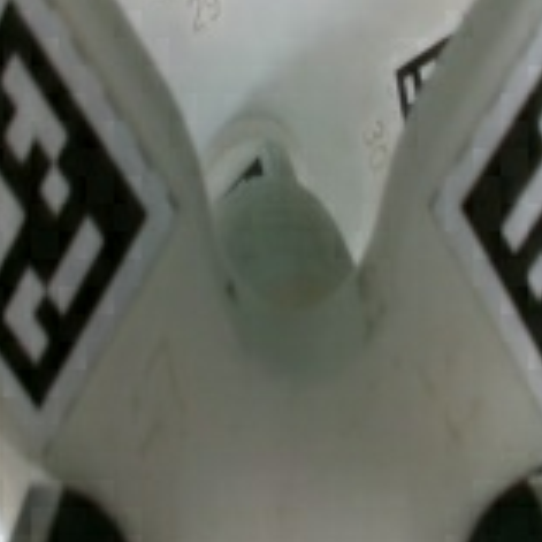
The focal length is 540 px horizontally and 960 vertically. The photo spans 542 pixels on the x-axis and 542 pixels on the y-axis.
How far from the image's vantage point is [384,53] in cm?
17.3

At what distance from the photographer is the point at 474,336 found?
6.1 cm

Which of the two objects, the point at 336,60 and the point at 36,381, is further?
the point at 336,60

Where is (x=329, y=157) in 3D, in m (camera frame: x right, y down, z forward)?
(0.019, -0.021, 0.178)

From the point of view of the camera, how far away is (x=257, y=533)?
0.067 meters

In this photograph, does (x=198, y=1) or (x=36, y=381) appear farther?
(x=198, y=1)

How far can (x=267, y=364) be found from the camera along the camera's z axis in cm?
6.3

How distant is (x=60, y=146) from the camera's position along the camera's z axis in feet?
0.176

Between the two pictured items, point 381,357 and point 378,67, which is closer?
point 381,357

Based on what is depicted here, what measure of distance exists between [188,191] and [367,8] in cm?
12.7

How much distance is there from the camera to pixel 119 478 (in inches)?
2.50

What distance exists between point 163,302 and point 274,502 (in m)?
0.019

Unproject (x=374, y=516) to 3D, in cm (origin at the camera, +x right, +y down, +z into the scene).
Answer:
(1.2, 1.6, 6.7)

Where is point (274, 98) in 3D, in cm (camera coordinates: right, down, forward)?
(0.1, -3.1, 17.3)

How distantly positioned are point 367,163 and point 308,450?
122 millimetres

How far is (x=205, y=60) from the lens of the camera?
0.553ft

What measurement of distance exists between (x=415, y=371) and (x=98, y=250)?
0.036m

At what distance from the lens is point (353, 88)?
174 mm

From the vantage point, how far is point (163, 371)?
0.061 m
